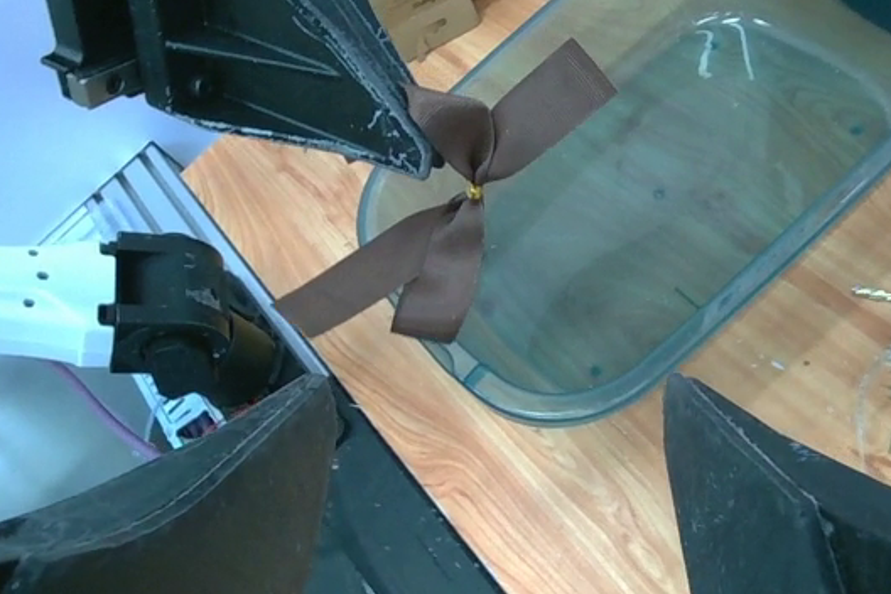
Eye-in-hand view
The gripper's remaining advance to be level with the brown ribbon bow is 7 centimeters.
To bring the tool in line with the brown ribbon bow, nudge it left.
